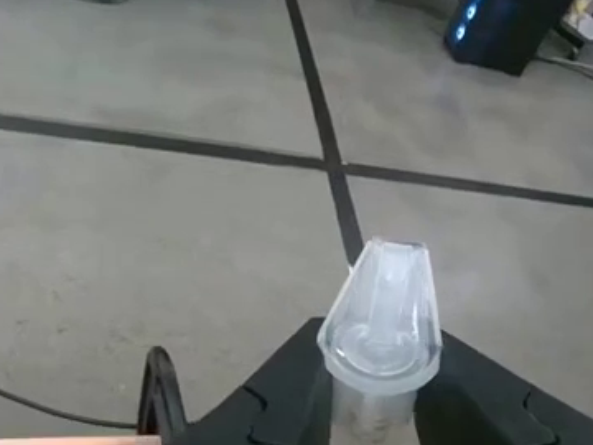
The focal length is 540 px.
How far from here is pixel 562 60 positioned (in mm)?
3485

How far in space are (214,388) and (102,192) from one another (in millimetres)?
728

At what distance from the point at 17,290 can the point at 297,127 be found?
1210 millimetres

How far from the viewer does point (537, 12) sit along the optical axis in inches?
113.41

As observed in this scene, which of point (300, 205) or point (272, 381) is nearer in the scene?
point (272, 381)

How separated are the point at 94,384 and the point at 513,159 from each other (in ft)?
6.76

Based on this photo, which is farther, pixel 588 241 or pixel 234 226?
pixel 588 241

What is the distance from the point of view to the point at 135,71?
214.9 cm

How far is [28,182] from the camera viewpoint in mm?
1625

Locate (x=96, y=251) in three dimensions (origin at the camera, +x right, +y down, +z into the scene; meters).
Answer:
(-0.558, 0.082, 1.518)

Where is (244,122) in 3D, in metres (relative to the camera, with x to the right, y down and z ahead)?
(-0.199, -0.385, 2.113)

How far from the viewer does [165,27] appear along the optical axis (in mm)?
2430

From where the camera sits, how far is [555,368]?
1.67m

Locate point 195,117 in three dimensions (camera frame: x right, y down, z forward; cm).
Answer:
(-37.9, -39.1, 205.4)

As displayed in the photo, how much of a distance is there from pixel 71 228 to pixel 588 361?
66.59 inches

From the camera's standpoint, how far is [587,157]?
272.0 centimetres

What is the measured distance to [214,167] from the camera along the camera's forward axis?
6.205 feet

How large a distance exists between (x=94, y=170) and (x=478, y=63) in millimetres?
2307

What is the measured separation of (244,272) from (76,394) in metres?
0.57

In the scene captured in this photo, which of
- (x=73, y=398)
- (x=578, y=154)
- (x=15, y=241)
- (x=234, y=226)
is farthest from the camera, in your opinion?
(x=578, y=154)

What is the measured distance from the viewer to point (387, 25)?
3104 millimetres

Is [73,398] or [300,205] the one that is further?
[300,205]

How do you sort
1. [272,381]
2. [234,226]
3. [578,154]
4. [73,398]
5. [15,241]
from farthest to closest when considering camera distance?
[578,154]
[234,226]
[15,241]
[73,398]
[272,381]
